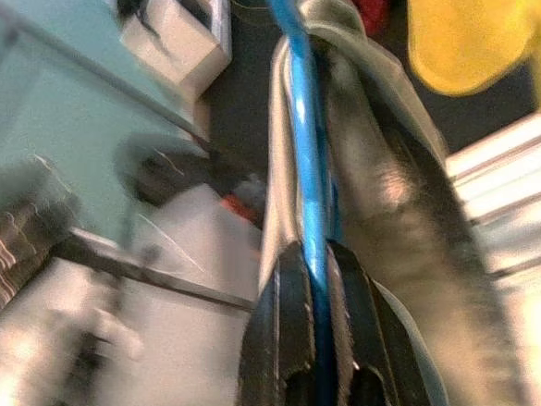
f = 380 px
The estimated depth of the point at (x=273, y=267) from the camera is 3 inches.
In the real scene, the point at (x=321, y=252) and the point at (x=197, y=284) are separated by 31 inches, point to point.
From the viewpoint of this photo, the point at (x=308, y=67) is 4 inches away.
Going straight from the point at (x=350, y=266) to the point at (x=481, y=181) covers 35 inches.
